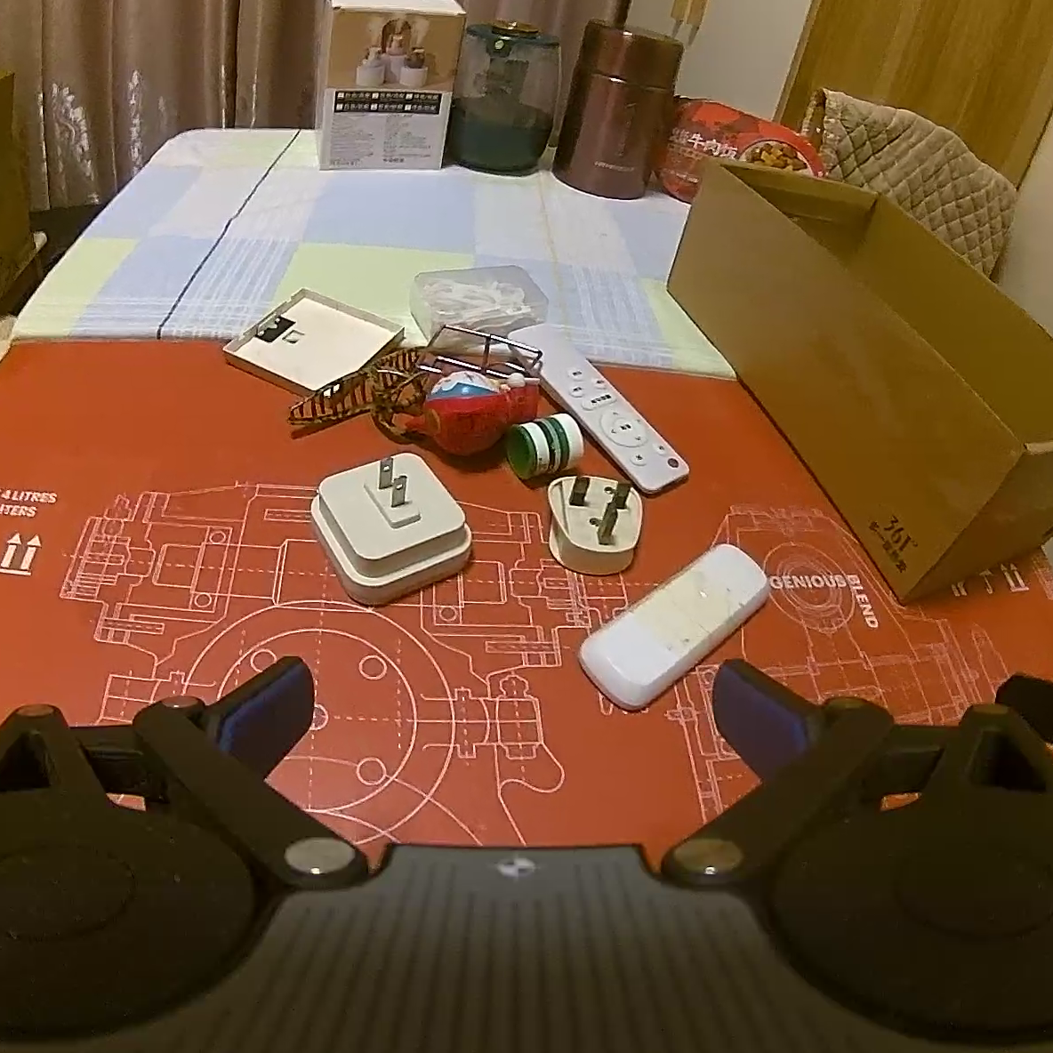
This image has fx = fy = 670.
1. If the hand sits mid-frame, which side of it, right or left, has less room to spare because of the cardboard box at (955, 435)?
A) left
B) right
B
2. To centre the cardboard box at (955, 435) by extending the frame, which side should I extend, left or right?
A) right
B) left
A
